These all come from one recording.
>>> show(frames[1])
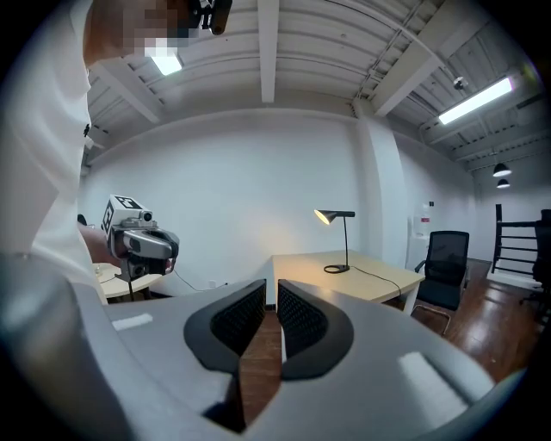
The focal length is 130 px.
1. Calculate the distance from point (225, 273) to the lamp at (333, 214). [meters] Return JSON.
{"answer_m": 1.2}
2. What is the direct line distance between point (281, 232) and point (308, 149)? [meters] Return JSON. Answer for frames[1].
{"answer_m": 1.0}
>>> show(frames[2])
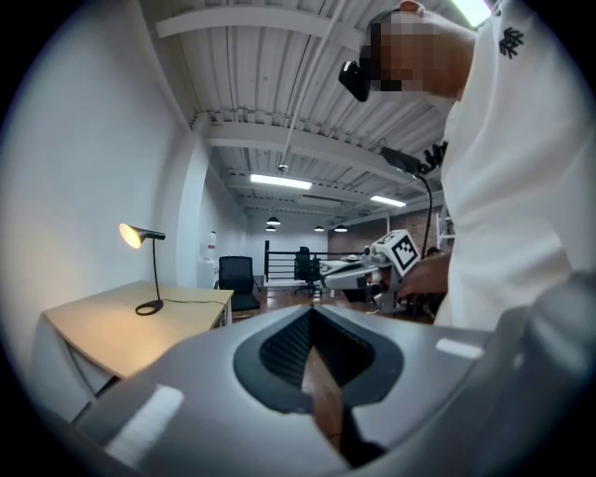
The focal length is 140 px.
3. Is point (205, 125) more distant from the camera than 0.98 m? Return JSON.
{"answer": true}
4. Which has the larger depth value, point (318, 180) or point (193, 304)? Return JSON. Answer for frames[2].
{"answer": "point (318, 180)"}
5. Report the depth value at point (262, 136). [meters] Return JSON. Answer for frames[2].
{"answer_m": 1.7}
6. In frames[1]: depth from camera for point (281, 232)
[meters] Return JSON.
{"answer_m": 1.3}
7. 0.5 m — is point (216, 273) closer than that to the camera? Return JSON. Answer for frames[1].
{"answer": false}
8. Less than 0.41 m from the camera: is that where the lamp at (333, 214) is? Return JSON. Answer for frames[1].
{"answer": false}
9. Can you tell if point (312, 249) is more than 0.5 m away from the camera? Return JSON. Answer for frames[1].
{"answer": true}
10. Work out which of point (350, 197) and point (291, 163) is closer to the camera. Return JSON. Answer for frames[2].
{"answer": "point (291, 163)"}
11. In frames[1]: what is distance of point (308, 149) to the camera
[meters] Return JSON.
{"answer_m": 1.4}
